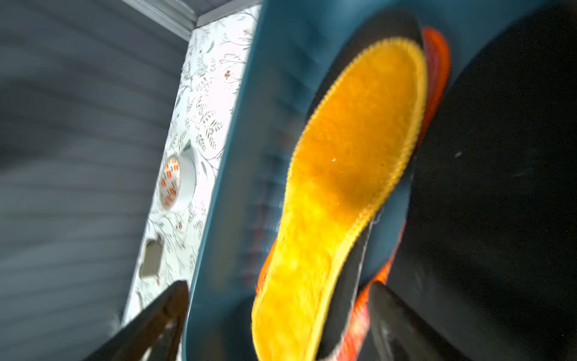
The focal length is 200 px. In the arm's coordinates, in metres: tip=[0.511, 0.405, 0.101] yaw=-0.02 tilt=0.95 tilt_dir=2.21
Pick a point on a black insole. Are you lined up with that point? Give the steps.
Black insole: at (483, 272)
Where the gripper would land if lowered vertically: (326, 277)
Gap right in the picture ≈ 0.074 m
Gap up in the picture ≈ 0.009 m
Picture right, in the arm's axes = (cos(yaw), sin(yaw)) = (cos(-0.02), sin(-0.02)) = (1.000, -0.020)
Picture up, in the arm's axes = (-sin(yaw), cos(yaw)) = (0.020, 1.000)
Move = gap right * picture right + gap up * picture up = 0.074 * (1.000, -0.020) + 0.009 * (0.020, 1.000) = (0.074, 0.008) m
New position = tip + move = (0.511, 0.405) + (0.074, 0.008) = (0.585, 0.413) m
Distance to move = sqrt(0.074^2 + 0.008^2) = 0.074 m
Lined up (within 0.02 m)? 0.074 >= 0.02, so no
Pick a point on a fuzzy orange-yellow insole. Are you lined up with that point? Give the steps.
Fuzzy orange-yellow insole: at (355, 144)
Where the gripper would land if lowered vertically: (326, 277)
Gap right in the picture ≈ 0.026 m
Gap up in the picture ≈ 0.076 m
Picture right, in the arm's axes = (cos(yaw), sin(yaw)) = (cos(-0.02), sin(-0.02)) = (1.000, -0.020)
Picture up, in the arm's axes = (-sin(yaw), cos(yaw)) = (0.020, 1.000)
Move = gap right * picture right + gap up * picture up = 0.026 * (1.000, -0.020) + 0.076 * (0.020, 1.000) = (0.028, 0.075) m
New position = tip + move = (0.511, 0.405) + (0.028, 0.075) = (0.539, 0.480) m
Distance to move = sqrt(0.028^2 + 0.075^2) = 0.080 m
Lined up (within 0.02 m)? 0.080 >= 0.02, so no
